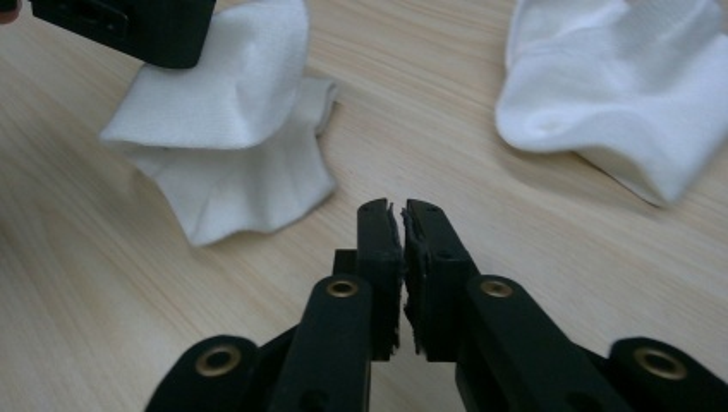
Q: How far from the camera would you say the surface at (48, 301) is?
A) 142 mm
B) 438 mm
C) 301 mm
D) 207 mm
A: A) 142 mm
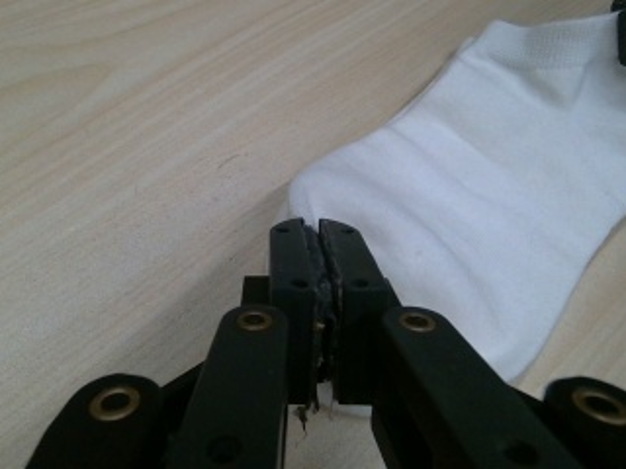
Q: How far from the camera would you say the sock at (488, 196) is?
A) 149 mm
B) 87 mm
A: A) 149 mm
